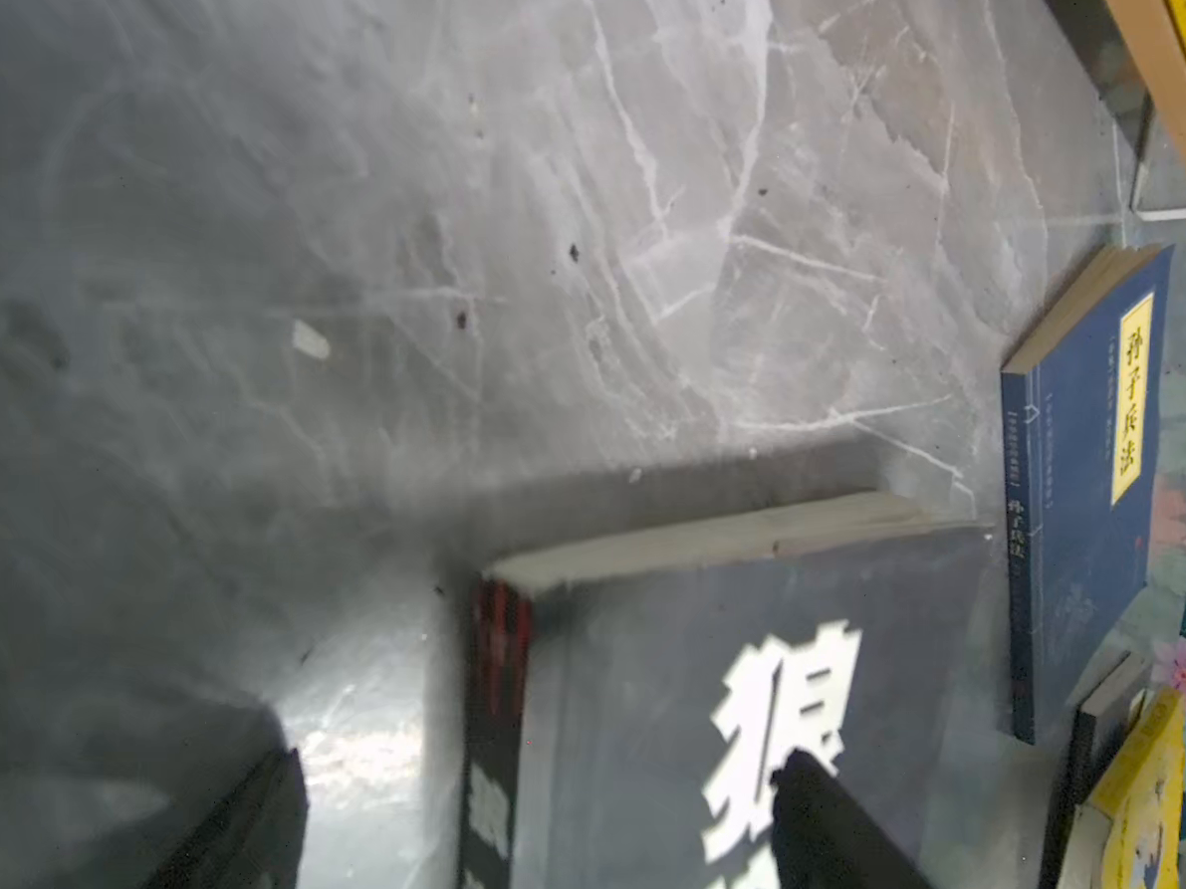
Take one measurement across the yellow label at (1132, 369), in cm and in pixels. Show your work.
Physical size: about 9.0 cm
Edges: (1124, 491), (1137, 304)
Size in the image = sqrt((1137 - 1124)^2 + (491 - 304)^2) = 187 px
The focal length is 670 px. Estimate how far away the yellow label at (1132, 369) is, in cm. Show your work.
Depth = focal length * physical size / size in the image = 670 * 9.0 / 187 = 32.2 cm
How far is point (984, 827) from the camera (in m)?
0.30
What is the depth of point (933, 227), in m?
0.20
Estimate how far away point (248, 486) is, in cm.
8.9
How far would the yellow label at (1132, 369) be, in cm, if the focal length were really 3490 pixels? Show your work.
Depth = focal length * physical size / size in the image = 3490 * 9.0 / 187 = 168.0 cm
